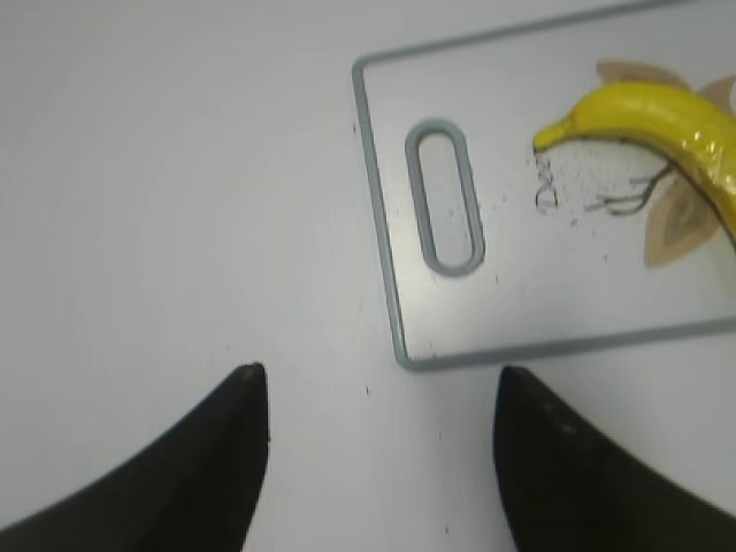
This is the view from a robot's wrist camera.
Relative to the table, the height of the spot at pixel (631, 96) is 3 cm.
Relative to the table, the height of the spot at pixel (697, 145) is 3 cm.
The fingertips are 24 cm off the table.
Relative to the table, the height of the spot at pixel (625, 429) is 0 cm.
